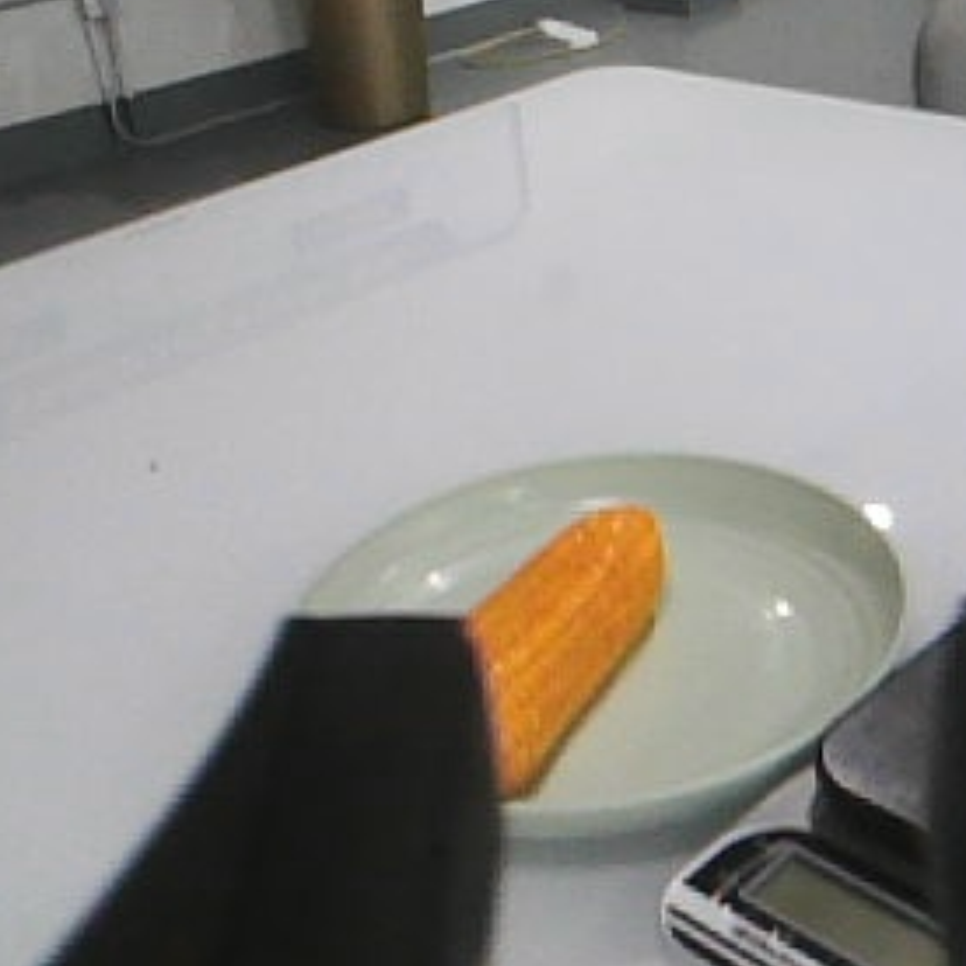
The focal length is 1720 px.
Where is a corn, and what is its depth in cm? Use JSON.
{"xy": [561, 624], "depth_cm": 50.8}
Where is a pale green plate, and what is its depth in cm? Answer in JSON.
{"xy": [789, 600], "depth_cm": 56.8}
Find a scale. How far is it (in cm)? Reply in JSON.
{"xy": [803, 922], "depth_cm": 41.5}
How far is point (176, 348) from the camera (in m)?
0.84
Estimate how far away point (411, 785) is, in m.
0.09
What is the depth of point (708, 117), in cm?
112.1
